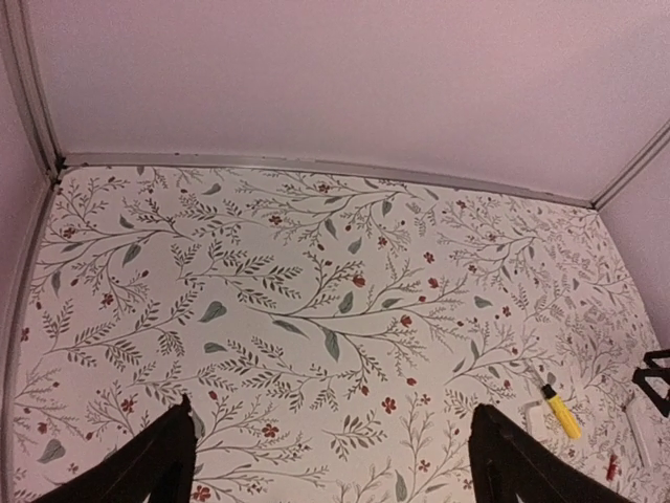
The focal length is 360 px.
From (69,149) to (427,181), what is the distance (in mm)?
561

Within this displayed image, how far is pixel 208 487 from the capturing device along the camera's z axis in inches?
10.17

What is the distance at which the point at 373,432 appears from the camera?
33.0 cm

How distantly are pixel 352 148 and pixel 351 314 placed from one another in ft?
0.843

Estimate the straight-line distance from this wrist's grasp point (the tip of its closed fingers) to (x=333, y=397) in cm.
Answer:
26.6

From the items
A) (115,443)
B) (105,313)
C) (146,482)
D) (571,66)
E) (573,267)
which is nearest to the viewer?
(146,482)

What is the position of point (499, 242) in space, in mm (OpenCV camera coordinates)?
(276, -6, 543)

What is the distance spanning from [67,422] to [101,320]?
0.112 metres

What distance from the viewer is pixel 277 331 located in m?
0.363

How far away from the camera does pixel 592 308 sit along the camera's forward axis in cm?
53.2

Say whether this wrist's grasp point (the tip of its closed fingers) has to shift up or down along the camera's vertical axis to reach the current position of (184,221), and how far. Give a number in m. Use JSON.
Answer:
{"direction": "up", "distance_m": 0.081}

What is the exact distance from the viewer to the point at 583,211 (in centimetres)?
71.4

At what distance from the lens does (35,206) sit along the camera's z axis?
35.9 cm

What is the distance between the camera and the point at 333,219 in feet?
1.534

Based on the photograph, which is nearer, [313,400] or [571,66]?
[313,400]

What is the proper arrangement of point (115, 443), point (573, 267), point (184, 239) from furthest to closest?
1. point (573, 267)
2. point (184, 239)
3. point (115, 443)

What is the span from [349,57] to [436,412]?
42.7 cm

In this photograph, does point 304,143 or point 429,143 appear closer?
point 304,143

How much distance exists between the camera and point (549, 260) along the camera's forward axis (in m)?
0.562

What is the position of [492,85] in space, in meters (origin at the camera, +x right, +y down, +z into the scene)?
(0.237, -0.236, 0.453)

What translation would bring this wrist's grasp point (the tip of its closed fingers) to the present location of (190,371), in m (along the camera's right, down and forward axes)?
(-0.137, 0.069, 0.220)

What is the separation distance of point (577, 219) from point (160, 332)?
824mm

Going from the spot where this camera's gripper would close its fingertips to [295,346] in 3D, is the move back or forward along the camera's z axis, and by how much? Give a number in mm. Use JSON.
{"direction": "forward", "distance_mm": 266}

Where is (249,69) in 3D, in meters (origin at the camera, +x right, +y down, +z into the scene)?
(-0.098, -0.211, 0.385)

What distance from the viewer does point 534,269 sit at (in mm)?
534

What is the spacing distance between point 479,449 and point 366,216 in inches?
16.33
